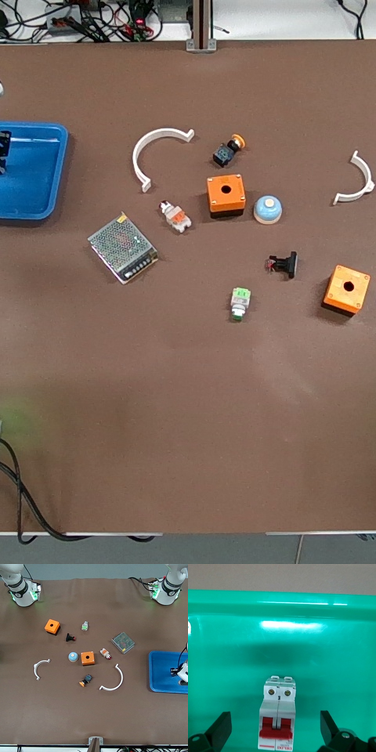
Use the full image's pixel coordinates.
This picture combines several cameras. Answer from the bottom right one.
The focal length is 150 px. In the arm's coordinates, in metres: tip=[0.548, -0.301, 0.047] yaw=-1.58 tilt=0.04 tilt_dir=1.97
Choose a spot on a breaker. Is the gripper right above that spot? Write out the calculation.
Breaker: pixel (279, 701)
Spot straight below the gripper: (275, 713)
Error right in the image ≈ 0.003 m
Error up in the image ≈ 0.012 m
Image right, in the arm's axes = (cos(yaw), sin(yaw)) = (cos(-1.58), sin(-1.58)) = (-0.009, -1.000)
Image up, in the arm's axes = (-sin(yaw), cos(yaw)) = (1.000, -0.009)
Move = error right × image right + error up × image up = 0.003 × (-0.009, -1.000) + 0.012 × (1.000, -0.009) = (0.012, -0.003) m
Goal = tip + move = (0.548, -0.301) + (0.012, -0.003) = (0.560, -0.304) m
Length of the move = √(0.012² + (-0.003)²) = 0.012 m
Lined up (within 0.02 m)? 0.012 < 0.02, so yes
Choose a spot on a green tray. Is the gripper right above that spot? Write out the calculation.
Green tray: pixel (347, 665)
Spot straight below the gripper: (275, 713)
Error right in the image ≈ 0.094 m
Error up in the image ≈ 0.043 m
Image right, in the arm's axes = (cos(yaw), sin(yaw)) = (cos(-1.58), sin(-1.58)) = (-0.009, -1.000)
Image up, in the arm's axes = (-sin(yaw), cos(yaw)) = (1.000, -0.009)
Move = error right × image right + error up × image up = 0.094 × (-0.009, -1.000) + 0.043 × (1.000, -0.009) = (0.042, -0.094) m
Goal = tip + move = (0.548, -0.301) + (0.042, -0.094) = (0.590, -0.395) m
Length of the move = √(0.042² + (-0.094)²) = 0.103 m
Lined up (within 0.02 m)? 0.103 ≥ 0.02, so no
